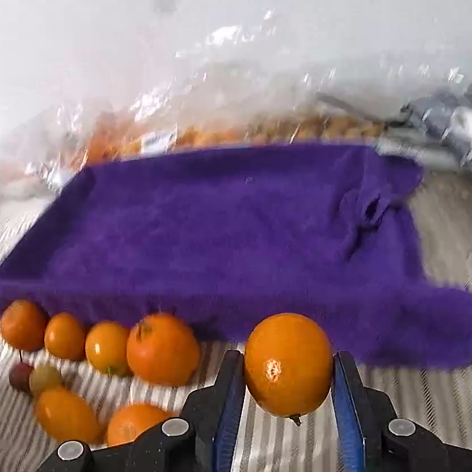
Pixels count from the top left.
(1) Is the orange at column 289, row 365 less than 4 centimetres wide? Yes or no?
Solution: Yes.
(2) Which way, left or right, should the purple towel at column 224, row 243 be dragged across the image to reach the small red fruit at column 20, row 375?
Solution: Left.
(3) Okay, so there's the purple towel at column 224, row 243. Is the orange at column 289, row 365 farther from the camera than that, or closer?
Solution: Closer.
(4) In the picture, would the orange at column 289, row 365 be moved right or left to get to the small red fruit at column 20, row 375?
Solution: Left.
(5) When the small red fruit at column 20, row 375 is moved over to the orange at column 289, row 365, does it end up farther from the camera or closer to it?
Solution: Closer.
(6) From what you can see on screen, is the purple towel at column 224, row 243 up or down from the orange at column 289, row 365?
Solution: Up.
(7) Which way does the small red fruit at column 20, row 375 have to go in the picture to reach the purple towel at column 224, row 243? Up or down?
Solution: Up.
